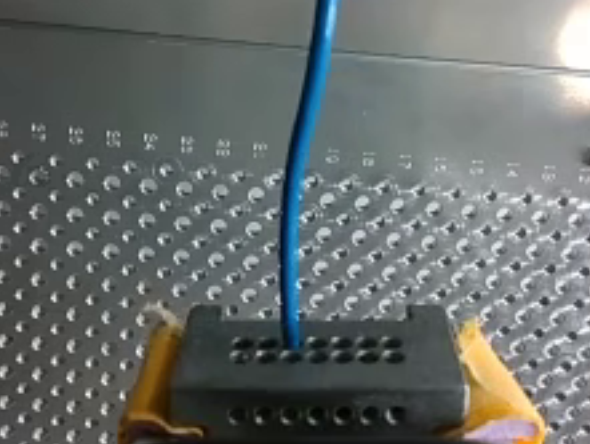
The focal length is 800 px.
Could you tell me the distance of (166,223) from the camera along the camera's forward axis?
0.453m

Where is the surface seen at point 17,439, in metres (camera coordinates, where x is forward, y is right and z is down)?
(0.492, -0.170, 0.133)

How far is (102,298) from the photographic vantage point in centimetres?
46.5

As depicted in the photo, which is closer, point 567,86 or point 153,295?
point 567,86

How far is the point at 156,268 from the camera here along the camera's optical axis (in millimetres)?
460

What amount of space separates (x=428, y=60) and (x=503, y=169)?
73mm

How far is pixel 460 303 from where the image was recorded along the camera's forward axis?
46.5 centimetres

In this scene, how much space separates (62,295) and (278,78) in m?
0.177

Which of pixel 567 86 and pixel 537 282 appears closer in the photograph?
pixel 567 86

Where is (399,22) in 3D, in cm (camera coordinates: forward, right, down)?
(42.0, 5.4, -10.3)

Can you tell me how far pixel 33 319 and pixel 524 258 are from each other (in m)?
0.286

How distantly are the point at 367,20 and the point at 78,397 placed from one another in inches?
10.87

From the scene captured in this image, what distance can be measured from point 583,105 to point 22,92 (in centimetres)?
30.0

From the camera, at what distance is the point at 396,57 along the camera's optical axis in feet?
1.402

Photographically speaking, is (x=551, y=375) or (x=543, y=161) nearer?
(x=543, y=161)

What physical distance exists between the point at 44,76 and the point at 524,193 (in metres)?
0.268

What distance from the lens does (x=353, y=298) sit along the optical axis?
465 mm

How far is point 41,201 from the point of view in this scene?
1.474 feet

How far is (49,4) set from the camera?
0.419 m

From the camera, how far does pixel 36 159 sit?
1.451ft

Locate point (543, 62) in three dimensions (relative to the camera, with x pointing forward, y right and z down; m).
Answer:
(0.426, 0.131, -0.084)
